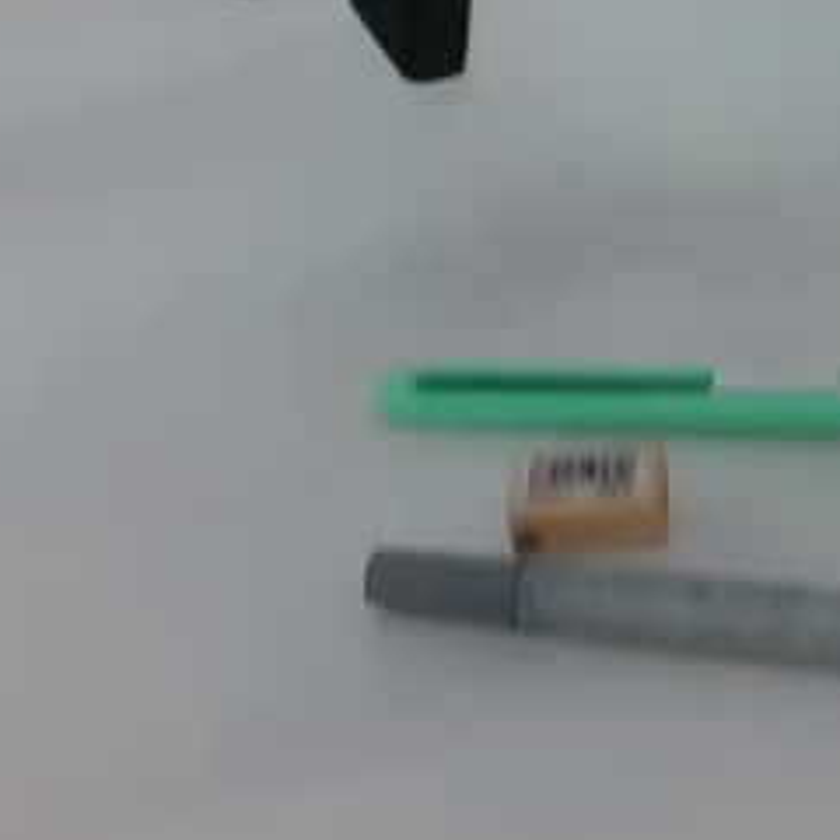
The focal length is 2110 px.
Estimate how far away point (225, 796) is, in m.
0.39
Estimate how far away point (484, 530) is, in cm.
44.6
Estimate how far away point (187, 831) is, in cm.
38.3
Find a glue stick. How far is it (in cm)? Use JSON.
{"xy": [652, 614], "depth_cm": 40.3}
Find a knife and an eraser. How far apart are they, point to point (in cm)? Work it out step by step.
Knife: pixel (652, 393), depth ≈ 47.2 cm
Eraser: pixel (589, 484), depth ≈ 43.6 cm
Offset across the image ≈ 2.0 cm
Depth offset = 47.2 − 43.6 = 3.6 cm
Total distance = √(offset across the image² + depth offset²) = √(2.0² + 3.6²) = 4.1 cm
